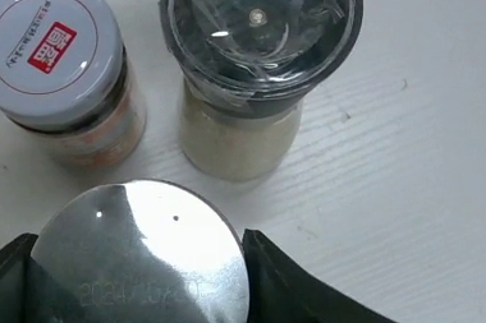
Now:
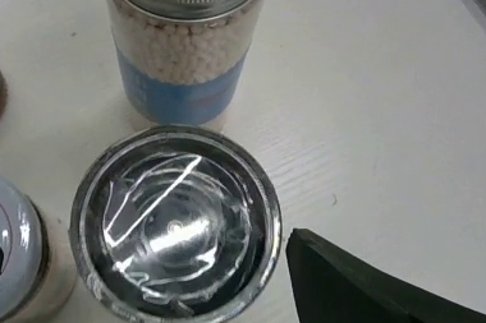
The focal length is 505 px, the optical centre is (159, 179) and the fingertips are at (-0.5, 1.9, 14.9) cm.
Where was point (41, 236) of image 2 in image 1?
[122, 57]
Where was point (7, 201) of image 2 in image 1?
[95, 8]
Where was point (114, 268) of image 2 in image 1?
[198, 35]
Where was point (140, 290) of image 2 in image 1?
[221, 55]
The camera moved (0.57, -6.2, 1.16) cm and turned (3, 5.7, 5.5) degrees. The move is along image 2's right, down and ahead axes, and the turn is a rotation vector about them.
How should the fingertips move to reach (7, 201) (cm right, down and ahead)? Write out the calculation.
Same point in image 1: (95, 8)
Lens distortion: small
Without the rotation = (95, 8) rotated by (-3, -5.7, -5.5) degrees = (30, 43)
Shift in y = 43 - 201 = -158 px
Pixels from centre = 43 - 179 = -136 px
Depth = (focal length * move down - pixels from centre * move ahead) / shift = (505 * (-6.2) - (-136) * 1.16) / (-158) = (-3131 - (-157.76)) / (-158) = -2973.24 / (-158) = 18.8 cm
Right of the camera = (x - centre x) * depth / focal length = (7 - 159) * 18.8 / 505 = -5.7 cm
Down from the camera = (y - centre y) * depth / focal length = (201 - 179) * 18.8 / 505 = 0.8 cm
From the fingertips = (right, down, depth) - fingertips = (-5.7, 0.8, 18.8) - (-0.5, 1.9, 14.9) = (-5.2, -1.1, 3.9) cm
Is that point where the fingertips would close? no
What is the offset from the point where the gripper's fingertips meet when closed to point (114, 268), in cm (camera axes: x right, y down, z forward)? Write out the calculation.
Same point in image 1: (198, 35)
Lens distortion: small
Without the rotation = (198, 35) rotated by (-3, -5.7, -5.5) degrees = (135, 63)
Shift in y = 63 - 268 = -205 px
Pixels from centre = 63 - 179 = -116 px
Depth = (focal length * move down - pixels from centre * move ahead) / shift = (505 * (-6.2) - (-116) * 1.16) / (-205) = (-3131 - (-134.56)) / (-205) = -2996.44 / (-205) = 14.6 cm
Right of the camera = (x - centre x) * depth / focal length = (114 - 159) * 14.6 / 505 = -1.3 cm
Down from the camera = (y - centre y) * depth / focal length = (268 - 179) * 14.6 / 505 = 2.6 cm
From the fingertips = (right, down, depth) - fingertips = (-1.3, 2.6, 14.6) - (-0.5, 1.9, 14.9) = (-0.8, 0.7, -0.3) cm
Is that point where the fingertips would close? yes
